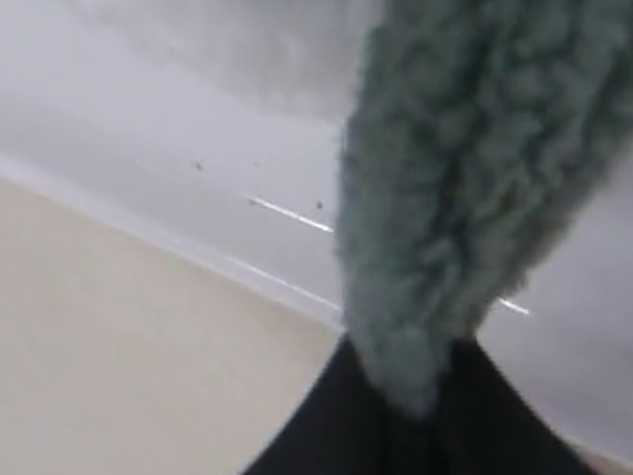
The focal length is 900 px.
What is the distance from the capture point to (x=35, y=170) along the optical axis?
9.73 inches

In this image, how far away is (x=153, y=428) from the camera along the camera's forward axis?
0.796 feet

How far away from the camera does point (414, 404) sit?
10.4cm

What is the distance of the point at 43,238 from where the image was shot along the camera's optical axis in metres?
0.250

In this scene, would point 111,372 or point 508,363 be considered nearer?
point 508,363

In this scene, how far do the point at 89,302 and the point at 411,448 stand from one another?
15.7 cm

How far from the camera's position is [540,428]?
0.292ft

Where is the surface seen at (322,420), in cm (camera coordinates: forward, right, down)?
(9.2, 0.1, 1.8)

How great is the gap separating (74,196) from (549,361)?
129 mm

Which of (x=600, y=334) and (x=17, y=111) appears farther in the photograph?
(x=17, y=111)

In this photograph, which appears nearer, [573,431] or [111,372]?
[573,431]

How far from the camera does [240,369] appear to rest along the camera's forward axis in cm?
22.8

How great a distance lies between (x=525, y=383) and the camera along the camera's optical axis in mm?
197

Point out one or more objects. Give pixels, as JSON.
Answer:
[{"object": "fuzzy green scarf", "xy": [558, 91]}]

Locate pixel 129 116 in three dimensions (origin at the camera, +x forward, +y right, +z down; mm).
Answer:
(232, -47, -31)

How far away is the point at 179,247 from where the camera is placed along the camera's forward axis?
0.230 meters

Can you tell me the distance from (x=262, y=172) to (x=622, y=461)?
10.3 cm
